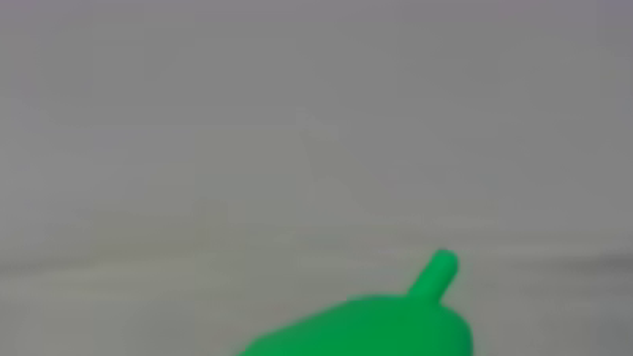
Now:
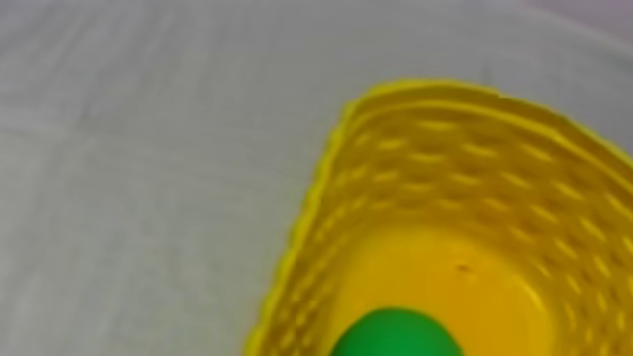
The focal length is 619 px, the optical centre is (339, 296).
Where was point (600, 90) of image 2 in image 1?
[582, 319]
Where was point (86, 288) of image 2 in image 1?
out of view
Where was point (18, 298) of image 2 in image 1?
out of view
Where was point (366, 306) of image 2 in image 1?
out of view
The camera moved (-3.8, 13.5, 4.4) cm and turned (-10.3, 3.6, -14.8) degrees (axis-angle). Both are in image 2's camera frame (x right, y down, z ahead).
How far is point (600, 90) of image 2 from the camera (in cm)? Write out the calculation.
In image 1: (582, 319)
Lens distortion: too large to triangulate
Depth: about 41.6 cm
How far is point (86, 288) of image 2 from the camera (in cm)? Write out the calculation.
In image 1: out of view, so can't triangulate
Depth: about 28.2 cm
